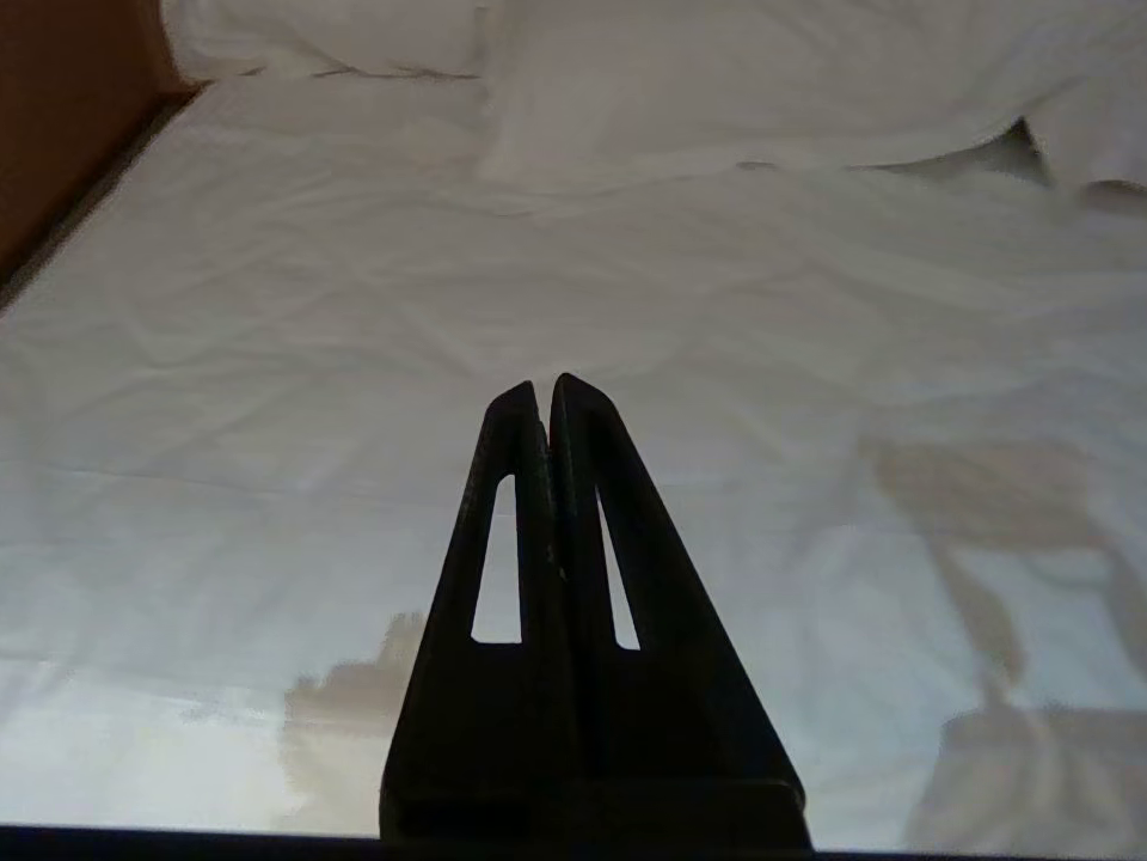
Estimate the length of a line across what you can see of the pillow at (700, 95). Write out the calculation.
Actual span ≈ 60.2 cm
Edges: (492, 95), (1044, 95)
Apparent span = 1044 - 492 = 552 px
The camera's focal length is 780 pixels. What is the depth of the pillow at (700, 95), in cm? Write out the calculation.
Depth = focal length × actual span / apparent span = 780 × 60.2 / 552 = 85.1 cm
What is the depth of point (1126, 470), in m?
0.558
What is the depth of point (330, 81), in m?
1.101
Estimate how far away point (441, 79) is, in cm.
109.2
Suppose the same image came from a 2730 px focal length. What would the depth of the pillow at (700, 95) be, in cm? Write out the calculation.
Depth = focal length × actual span / apparent span = 2730 × 60.2 / 552 = 297.7 cm
